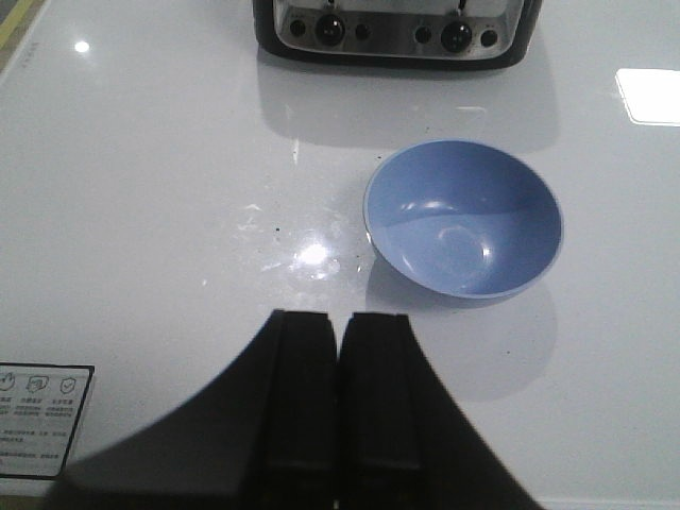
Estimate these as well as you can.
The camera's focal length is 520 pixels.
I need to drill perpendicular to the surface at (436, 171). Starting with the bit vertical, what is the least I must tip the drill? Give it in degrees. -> 66
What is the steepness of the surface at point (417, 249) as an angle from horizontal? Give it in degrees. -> 6
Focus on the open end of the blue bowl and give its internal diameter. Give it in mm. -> 125
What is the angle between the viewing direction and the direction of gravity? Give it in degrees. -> 32
